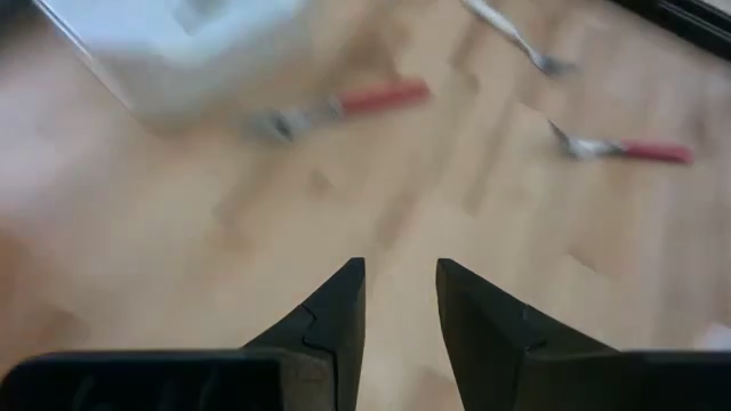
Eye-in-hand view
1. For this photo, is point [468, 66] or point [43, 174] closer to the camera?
Point [43, 174], it seems.
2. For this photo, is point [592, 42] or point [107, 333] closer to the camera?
Point [107, 333], it seems.
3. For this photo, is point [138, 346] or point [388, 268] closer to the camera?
Point [138, 346], it seems.
